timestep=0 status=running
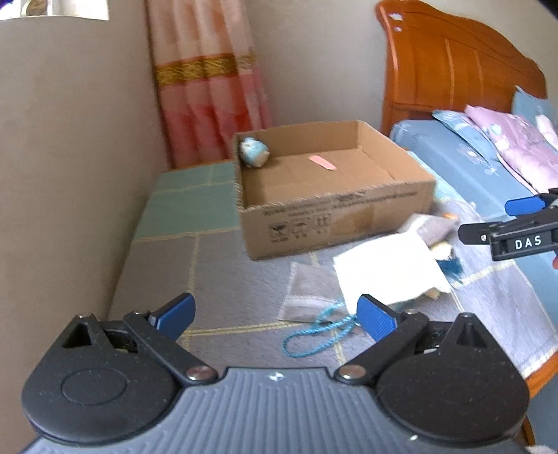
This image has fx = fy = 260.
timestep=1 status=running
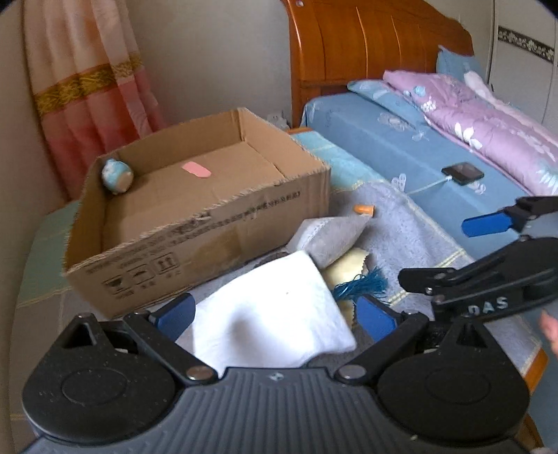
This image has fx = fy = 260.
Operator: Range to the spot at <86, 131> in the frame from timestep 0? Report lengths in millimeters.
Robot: About 270 millimetres
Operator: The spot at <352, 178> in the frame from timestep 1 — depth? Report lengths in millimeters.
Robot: About 348 millimetres
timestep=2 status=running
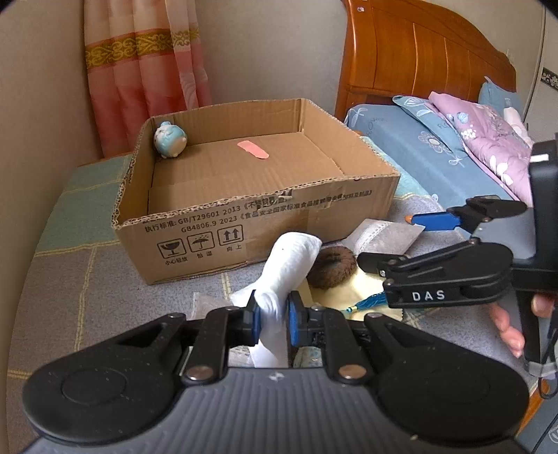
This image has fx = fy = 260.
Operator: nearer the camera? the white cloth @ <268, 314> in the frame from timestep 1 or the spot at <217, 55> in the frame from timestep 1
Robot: The white cloth @ <268, 314> in the frame from timestep 1
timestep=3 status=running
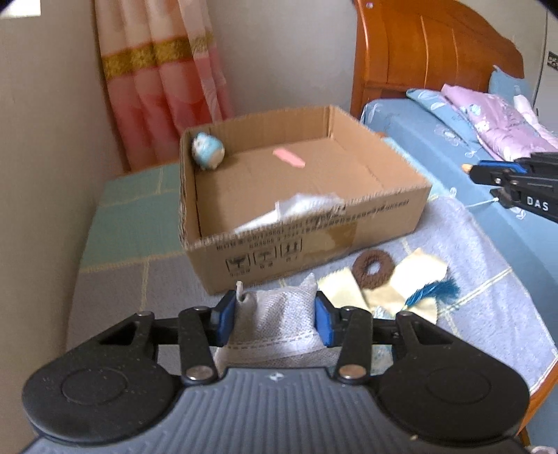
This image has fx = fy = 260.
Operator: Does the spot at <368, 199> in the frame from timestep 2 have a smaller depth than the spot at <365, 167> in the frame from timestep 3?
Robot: Yes
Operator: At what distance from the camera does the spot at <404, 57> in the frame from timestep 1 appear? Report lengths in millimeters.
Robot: About 1039 millimetres
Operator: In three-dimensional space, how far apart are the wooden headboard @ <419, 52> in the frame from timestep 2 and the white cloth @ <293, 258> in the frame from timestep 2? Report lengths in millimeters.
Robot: About 1319 millimetres
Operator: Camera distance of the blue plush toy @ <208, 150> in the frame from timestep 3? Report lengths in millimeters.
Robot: About 349 millimetres
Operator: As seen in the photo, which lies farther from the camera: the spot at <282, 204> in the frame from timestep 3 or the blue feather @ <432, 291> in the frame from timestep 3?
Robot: The spot at <282, 204> in the frame from timestep 3
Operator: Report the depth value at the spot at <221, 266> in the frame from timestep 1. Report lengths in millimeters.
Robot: About 236 millimetres
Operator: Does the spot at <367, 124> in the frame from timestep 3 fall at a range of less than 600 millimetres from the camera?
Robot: No
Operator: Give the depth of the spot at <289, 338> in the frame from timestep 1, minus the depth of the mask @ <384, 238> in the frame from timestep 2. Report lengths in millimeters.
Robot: -80 millimetres
